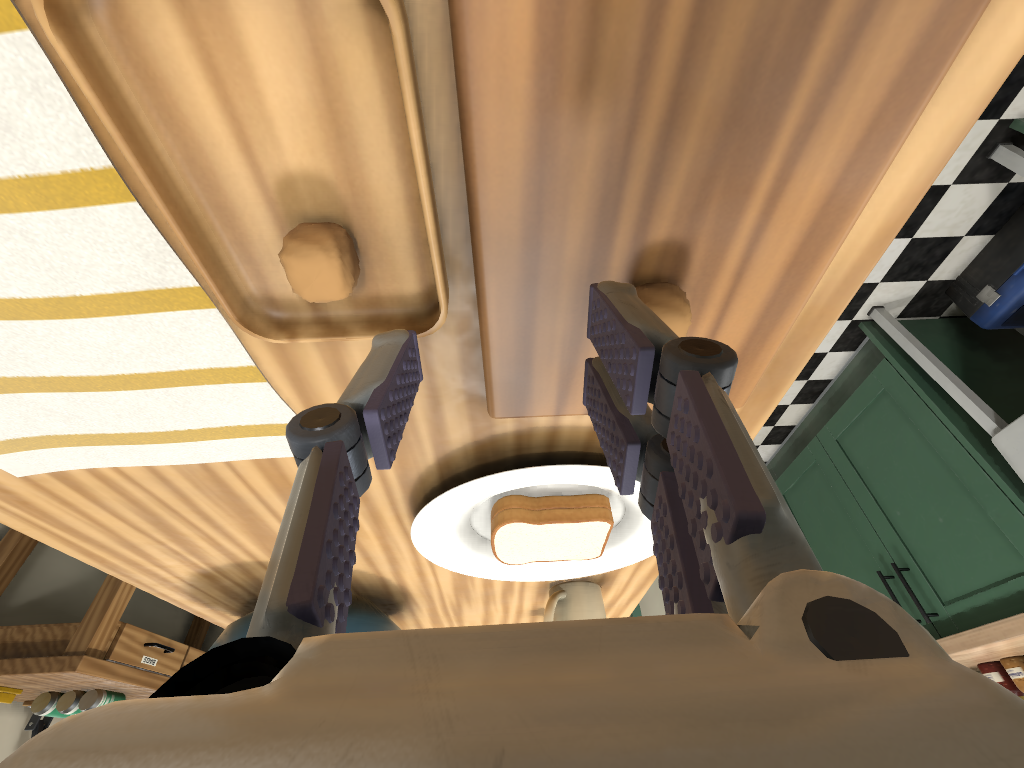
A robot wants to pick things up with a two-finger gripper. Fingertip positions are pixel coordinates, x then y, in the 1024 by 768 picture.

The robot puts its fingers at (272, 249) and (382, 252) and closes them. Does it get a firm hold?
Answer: Yes

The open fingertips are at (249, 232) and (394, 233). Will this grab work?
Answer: Yes

